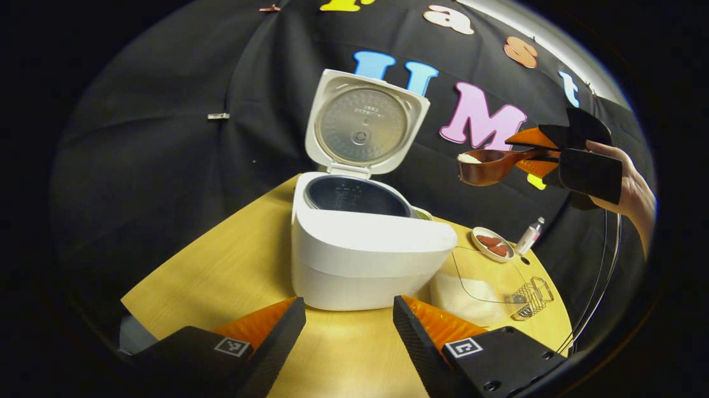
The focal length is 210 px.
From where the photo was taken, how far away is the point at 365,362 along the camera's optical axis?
19.6 cm

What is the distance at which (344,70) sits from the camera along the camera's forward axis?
0.661m

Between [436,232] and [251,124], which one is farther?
[251,124]

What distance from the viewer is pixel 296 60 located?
62.8cm

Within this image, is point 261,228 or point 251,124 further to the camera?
point 251,124

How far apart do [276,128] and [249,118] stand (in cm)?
13.7

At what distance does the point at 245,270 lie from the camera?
1.017ft

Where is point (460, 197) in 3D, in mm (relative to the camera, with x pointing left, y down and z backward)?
(-452, -15, -783)

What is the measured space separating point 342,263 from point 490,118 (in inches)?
33.24

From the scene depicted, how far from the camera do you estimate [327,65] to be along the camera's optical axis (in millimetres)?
659

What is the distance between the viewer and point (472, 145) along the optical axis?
0.697 m

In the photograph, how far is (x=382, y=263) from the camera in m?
0.214

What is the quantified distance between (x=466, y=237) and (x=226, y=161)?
1.049 metres

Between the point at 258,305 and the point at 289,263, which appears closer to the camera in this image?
the point at 258,305

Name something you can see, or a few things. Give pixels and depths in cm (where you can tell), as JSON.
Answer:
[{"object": "tabletop", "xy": [206, 274], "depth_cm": 26.3}, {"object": "wooden spoon", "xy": [489, 165]}, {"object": "dark inner pot", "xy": [355, 195], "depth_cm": 47.8}, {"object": "small bottle", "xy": [529, 235]}, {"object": "wire holder", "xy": [530, 296]}, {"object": "plate", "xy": [492, 244], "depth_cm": 61.7}]

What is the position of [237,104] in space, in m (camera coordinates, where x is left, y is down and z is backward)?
(0.491, -0.470, -0.675)

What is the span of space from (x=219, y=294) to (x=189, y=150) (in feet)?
2.205

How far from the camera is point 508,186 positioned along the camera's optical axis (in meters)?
0.721
